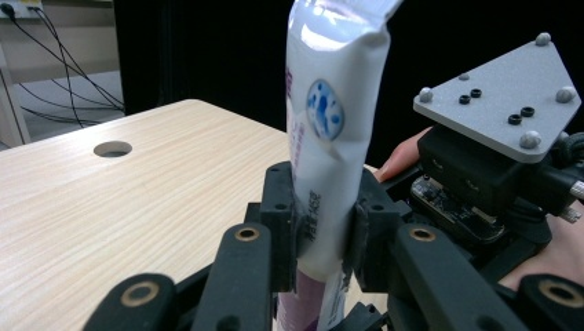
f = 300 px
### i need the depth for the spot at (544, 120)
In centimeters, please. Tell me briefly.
It's roughly 11.8 centimetres from the lens.

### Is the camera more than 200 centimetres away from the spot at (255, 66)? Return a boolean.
False

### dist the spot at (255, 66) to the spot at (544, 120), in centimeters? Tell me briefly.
approx 112.2 centimetres

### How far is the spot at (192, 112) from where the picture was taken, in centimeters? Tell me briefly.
Maybe 58.5 centimetres.

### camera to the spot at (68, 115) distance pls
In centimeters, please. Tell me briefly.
Around 169.9 centimetres.

